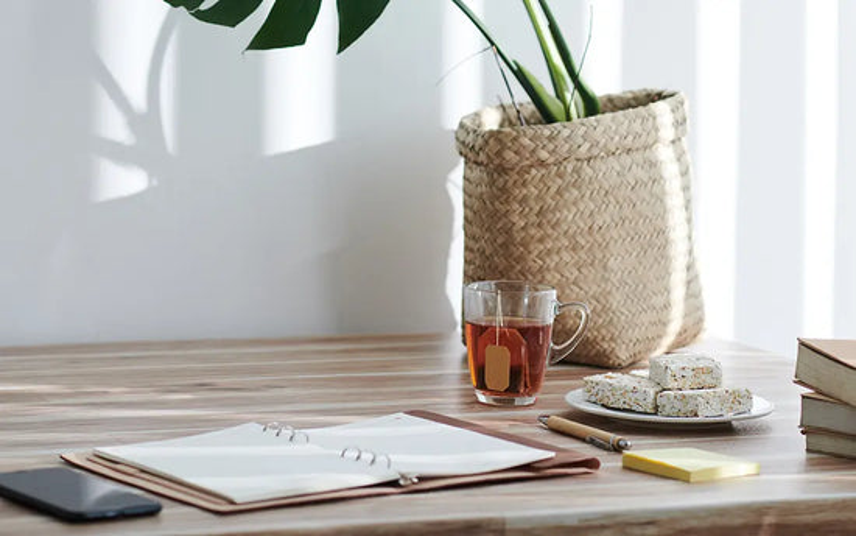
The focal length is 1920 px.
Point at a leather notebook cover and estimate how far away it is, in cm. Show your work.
Location: (220, 504)
Edges: (61, 457), (598, 461)
Apparent size = sqrt((598 - 61)^2 + (461 - 457)^2) = 537 px
Actual size ≈ 35.9 cm
Distance = focal length * actual size / apparent size = 1920 * 35.9 / 537 = 128.4 cm
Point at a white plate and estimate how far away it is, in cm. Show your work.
Location: (660, 419)
Edges: (565, 399), (769, 413)
Apparent size = sqrt((769 - 565)^2 + (413 - 399)^2) = 204 px
Actual size ≈ 15.5 cm
Distance = focal length * actual size / apparent size = 1920 * 15.5 / 204 = 145.9 cm
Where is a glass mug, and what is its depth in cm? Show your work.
Location: (514, 338)
Edges: (498, 404), (526, 282)
Apparent size = sqrt((526 - 498)^2 + (404 - 282)^2) = 125 px
Actual size ≈ 9.9 cm
Distance = focal length * actual size / apparent size = 1920 * 9.9 / 125 = 152.1 cm
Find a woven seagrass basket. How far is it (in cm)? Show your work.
Location: (590, 218)
Edges: (503, 109), (687, 343)
Apparent size = sqrt((687 - 503)^2 + (343 - 109)^2) = 298 px
Actual size ≈ 26.2 cm
Distance = focal length * actual size / apparent size = 1920 * 26.2 / 298 = 168.8 cm
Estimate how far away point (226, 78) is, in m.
1.83
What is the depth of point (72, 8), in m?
1.77
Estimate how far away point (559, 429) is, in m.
1.41
